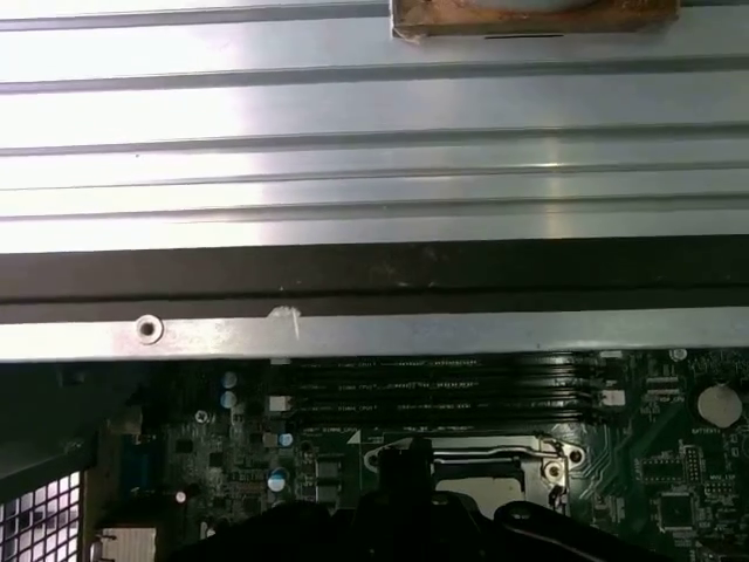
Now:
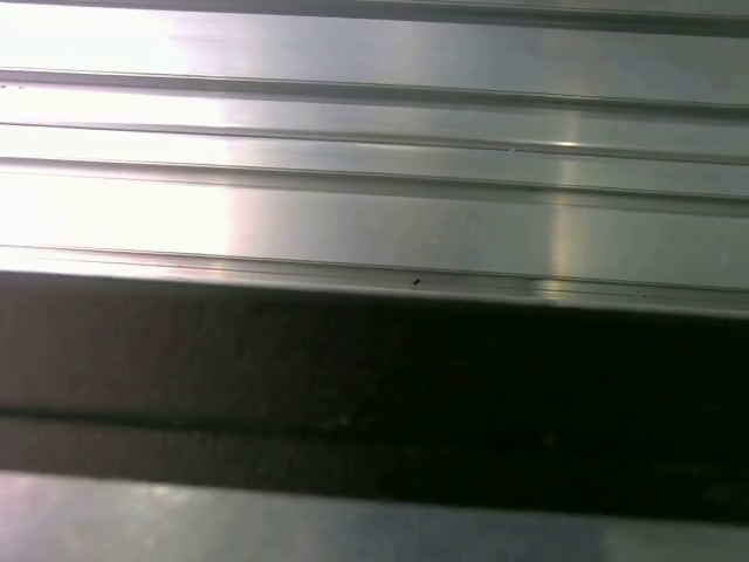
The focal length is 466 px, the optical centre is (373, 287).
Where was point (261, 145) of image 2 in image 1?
[357, 185]
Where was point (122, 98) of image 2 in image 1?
[241, 157]
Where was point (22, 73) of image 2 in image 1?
[161, 144]
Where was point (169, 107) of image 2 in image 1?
[280, 160]
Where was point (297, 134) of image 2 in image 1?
[386, 173]
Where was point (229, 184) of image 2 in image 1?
[333, 218]
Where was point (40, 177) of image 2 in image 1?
[176, 225]
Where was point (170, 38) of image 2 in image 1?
[276, 106]
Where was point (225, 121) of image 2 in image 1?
[326, 168]
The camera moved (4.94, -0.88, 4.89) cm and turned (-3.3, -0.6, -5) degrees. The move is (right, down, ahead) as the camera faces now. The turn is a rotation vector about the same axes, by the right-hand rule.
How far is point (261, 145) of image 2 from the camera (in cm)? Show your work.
Match in image 1: (357, 185)
Lens distortion: small
With the camera's turn undone = (357, 185) rotated by (3.3, 0.6, 5) degrees = (372, 156)
Shift in x = 372 − 261 = 111 px
Pixels from centre = 372 − 373 = -1 px
Depth = (focal length × move right − pixels from centre × move ahead) / shift = (466 × 4.94 − (-1) × 4.89) / 111 = (2302.04 − (-4.89)) / 111 = 2306.93 / 111 = 20.8 cm
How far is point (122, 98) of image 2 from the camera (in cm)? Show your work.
Match in image 1: (241, 157)
Lens distortion: small
With the camera's turn undone = (241, 157) rotated by (3.3, 0.6, 5) degrees = (257, 117)
Shift in x = 257 − 122 = 135 px
Pixels from centre = 257 − 373 = -116 px
Depth = (focal length × move right − pixels from centre × move ahead) / shift = (466 × 4.94 − (-116) × 4.89) / 135 = (2302.04 − (-567.24)) / 135 = 2869.28 / 135 = 21.3 cm
